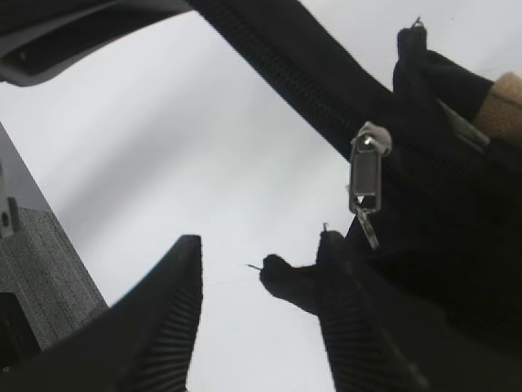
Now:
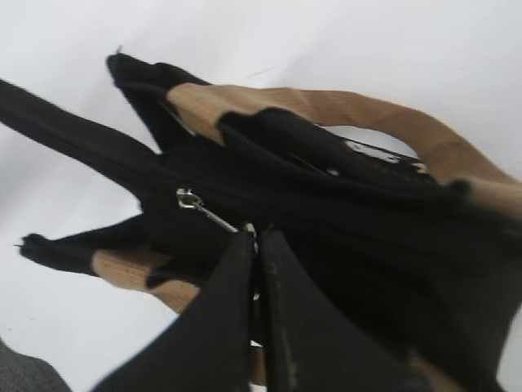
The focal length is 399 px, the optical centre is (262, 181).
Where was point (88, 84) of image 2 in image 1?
[239, 75]
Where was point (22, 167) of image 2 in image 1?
[162, 154]
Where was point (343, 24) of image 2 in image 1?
out of view
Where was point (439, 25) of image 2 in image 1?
out of view
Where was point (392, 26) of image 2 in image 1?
out of view
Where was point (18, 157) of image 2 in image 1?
[158, 143]
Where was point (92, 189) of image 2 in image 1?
[234, 187]
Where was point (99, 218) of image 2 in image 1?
[239, 218]
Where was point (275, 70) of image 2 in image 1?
hidden
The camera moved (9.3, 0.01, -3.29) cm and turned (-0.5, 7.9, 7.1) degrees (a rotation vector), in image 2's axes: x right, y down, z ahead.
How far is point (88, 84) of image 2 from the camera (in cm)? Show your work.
Match in image 1: (239, 75)
Lens distortion: small
With the camera's turn undone = (239, 75) rotated by (0.5, -7.9, -7.1) degrees = (169, 76)
Disparity in x = 169 - 88 = 81 px
Pixels from centre = 169 - 262 = -93 px
Depth = (focal length * move right - pixels from centre * move ahead) / disparity = (399 * 9.3 - (-93) * (-3.29)) / 81 = (3710.7 - 305.97) / 81 = 3404.73 / 81 = 42.0 cm
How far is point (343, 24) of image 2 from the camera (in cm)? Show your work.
Match in image 1: out of view, so can't triangulate
Estimated depth ~ 35.7 cm
